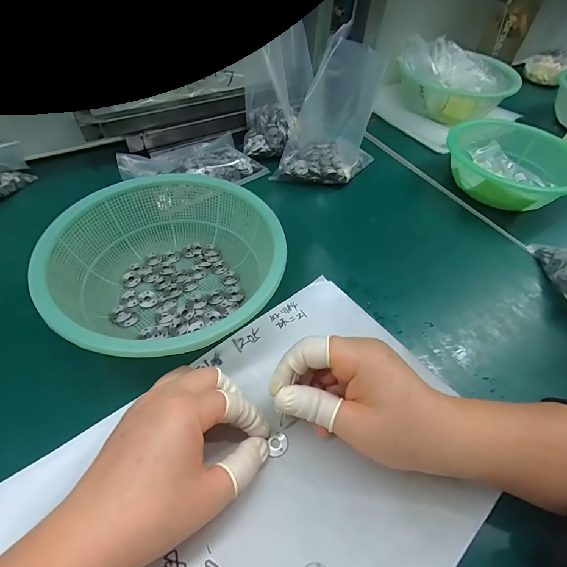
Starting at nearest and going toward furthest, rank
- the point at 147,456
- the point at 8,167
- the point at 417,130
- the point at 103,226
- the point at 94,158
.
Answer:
the point at 147,456
the point at 103,226
the point at 8,167
the point at 94,158
the point at 417,130

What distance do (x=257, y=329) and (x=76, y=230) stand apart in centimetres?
17.5

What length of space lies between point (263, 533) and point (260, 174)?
1.228 ft

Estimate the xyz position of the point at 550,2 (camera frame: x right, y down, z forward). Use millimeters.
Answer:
(564, -593, 723)

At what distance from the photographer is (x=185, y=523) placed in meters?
0.168

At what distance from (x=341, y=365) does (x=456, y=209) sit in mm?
319

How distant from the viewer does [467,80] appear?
0.555 meters

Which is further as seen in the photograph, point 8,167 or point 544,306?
point 8,167

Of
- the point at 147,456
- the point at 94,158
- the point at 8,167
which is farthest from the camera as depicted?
the point at 94,158

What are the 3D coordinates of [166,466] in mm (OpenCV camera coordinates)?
(-58, 90, 169)

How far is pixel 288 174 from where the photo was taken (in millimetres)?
432

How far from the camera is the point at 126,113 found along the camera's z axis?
0.428m

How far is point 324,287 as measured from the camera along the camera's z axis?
1.061 feet

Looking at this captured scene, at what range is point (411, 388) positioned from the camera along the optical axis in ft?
0.641

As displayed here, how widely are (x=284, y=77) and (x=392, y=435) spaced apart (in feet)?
1.373

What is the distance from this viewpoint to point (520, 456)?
7.47 inches

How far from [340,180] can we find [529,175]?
24.4 centimetres

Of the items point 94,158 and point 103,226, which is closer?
point 103,226

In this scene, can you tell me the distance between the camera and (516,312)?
323 millimetres

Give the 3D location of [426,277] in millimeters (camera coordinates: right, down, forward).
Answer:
(146, -7, 351)

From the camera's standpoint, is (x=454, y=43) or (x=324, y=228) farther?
(x=454, y=43)

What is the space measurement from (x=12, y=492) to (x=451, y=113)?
0.656 meters

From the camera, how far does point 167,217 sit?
34.7 centimetres
